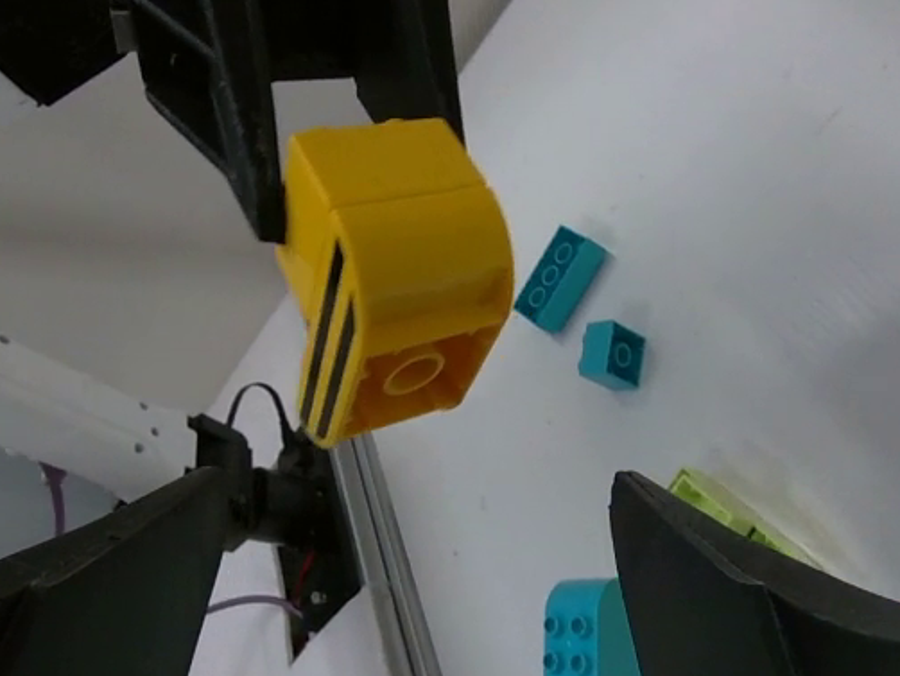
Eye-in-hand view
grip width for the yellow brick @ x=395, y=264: 1.8 in
